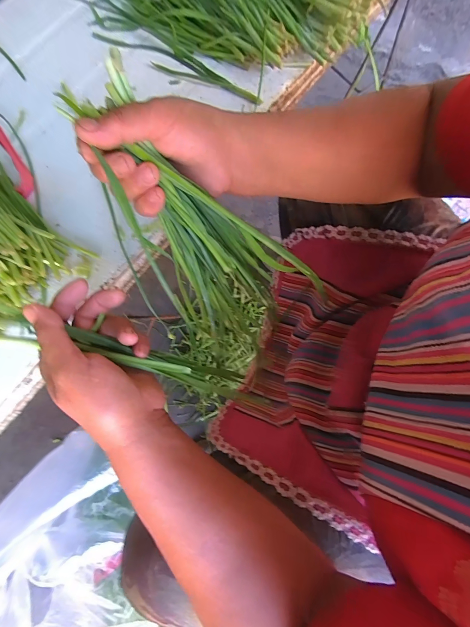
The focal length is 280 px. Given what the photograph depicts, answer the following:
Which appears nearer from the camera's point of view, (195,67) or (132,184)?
(132,184)

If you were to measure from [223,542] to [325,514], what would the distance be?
0.133 meters

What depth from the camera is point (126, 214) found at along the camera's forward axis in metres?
0.193

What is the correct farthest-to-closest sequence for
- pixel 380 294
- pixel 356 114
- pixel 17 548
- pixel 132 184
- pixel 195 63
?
pixel 17 548, pixel 195 63, pixel 380 294, pixel 356 114, pixel 132 184

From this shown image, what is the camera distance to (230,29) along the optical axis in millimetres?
377

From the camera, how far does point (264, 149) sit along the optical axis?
236 mm

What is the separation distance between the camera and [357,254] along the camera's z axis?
36.4 centimetres

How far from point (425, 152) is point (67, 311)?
1.099ft

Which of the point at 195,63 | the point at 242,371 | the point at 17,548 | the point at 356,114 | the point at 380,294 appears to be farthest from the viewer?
the point at 242,371

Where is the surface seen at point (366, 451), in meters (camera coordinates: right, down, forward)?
(0.096, 0.102, 0.206)

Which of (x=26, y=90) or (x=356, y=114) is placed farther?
(x=26, y=90)

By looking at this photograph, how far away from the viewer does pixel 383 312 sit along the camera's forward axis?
33.4 centimetres

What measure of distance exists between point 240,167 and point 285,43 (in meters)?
0.247

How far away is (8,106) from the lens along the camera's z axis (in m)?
0.373

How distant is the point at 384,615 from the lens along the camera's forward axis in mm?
167

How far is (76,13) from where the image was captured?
0.420m

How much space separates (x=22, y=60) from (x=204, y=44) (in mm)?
256

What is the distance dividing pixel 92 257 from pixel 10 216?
91 millimetres

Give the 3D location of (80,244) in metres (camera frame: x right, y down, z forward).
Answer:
(-0.183, -0.081, 0.328)

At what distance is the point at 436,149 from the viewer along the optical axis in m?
0.250

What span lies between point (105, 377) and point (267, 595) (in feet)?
0.596

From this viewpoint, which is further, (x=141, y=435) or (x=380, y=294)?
(x=380, y=294)

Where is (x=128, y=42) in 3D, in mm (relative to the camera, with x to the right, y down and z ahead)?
(-153, -383, 410)
